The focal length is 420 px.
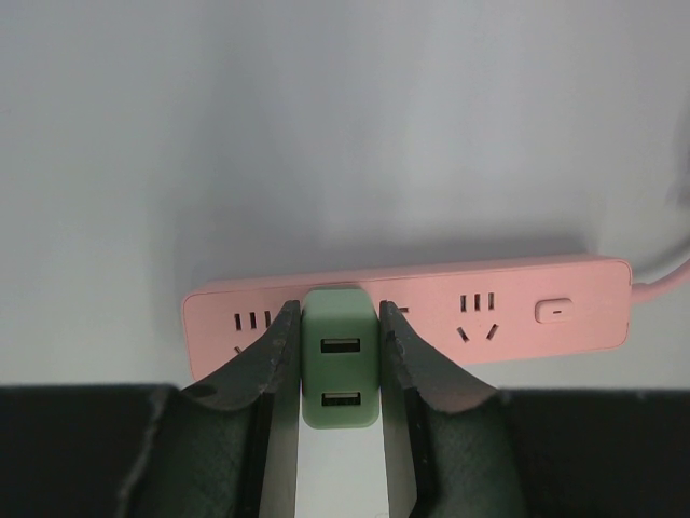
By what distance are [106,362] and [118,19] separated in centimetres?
15.4

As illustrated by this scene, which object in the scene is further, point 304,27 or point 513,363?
point 513,363

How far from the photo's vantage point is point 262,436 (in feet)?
0.208

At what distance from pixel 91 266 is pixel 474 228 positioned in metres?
0.182

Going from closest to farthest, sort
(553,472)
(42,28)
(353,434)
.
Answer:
(553,472) < (42,28) < (353,434)

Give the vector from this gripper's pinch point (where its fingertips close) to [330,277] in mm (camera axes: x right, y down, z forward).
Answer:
(-6, -11, 38)

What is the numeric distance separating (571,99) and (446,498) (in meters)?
0.202

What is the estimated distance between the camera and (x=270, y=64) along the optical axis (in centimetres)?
18.5

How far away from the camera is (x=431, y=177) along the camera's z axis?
0.200 meters

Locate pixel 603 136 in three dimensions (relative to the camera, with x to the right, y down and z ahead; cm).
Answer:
(12.4, -6.1, 20.3)

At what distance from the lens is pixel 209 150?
189mm

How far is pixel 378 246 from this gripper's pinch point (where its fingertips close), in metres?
0.062

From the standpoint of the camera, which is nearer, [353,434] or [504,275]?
[504,275]

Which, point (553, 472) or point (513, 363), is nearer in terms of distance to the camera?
point (553, 472)

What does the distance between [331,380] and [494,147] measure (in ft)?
0.455

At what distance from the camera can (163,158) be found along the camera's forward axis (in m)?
0.188

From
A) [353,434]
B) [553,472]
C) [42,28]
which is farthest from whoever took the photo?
[353,434]

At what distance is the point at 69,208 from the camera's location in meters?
0.188

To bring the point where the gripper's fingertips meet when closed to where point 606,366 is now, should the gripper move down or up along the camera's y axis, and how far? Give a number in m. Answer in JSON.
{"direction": "down", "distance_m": 0.039}

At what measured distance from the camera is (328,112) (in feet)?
0.625

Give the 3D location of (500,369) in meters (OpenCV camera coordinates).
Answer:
(0.080, 0.057, 0.222)

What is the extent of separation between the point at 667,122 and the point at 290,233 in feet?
0.631

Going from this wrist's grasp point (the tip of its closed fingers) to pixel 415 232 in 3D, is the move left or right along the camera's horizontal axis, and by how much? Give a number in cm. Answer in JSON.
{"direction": "right", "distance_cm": 3.4}

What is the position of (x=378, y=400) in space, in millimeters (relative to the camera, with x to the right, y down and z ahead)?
(9, 42, 128)

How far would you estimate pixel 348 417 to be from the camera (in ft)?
0.415

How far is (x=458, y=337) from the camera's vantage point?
187 mm

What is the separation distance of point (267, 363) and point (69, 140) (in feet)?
0.522
